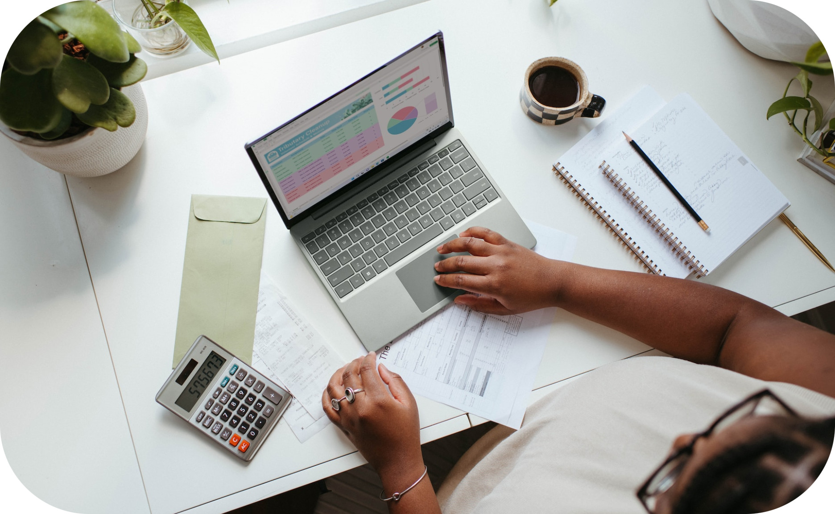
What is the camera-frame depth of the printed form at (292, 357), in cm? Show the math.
Opposite edges: (262, 273), (304, 441)
Real size across the line of sight ~ 28.9 cm
Size in the image = sqrt((304 - 262)**2 + (441 - 273)**2) = 173 px
Focal length ~ 460 px
Distance from the camera = focal length * real size / size in the image = 460 * 28.9 / 173 = 76.8 cm
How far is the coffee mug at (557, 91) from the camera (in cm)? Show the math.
Opposite edges: (519, 100), (605, 100)
Real size across the line of sight ~ 16.1 cm
Size in the image = 605 - 519 = 86 px
Distance from the camera = focal length * real size / size in the image = 460 * 16.1 / 86 = 86.1 cm
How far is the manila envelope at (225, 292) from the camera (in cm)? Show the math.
Opposite edges: (194, 194), (175, 367)
Real size across the line of sight ~ 29.6 cm
Size in the image = sqrt((194 - 175)**2 + (367 - 194)**2) = 174 px
Distance from the camera = focal length * real size / size in the image = 460 * 29.6 / 174 = 78.3 cm
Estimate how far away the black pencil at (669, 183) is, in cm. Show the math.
Opposite edges: (623, 132), (707, 230)
Real size across the line of sight ~ 23.5 cm
Size in the image = sqrt((707 - 623)**2 + (230 - 132)**2) = 129 px
Distance from the camera = focal length * real size / size in the image = 460 * 23.5 / 129 = 83.8 cm
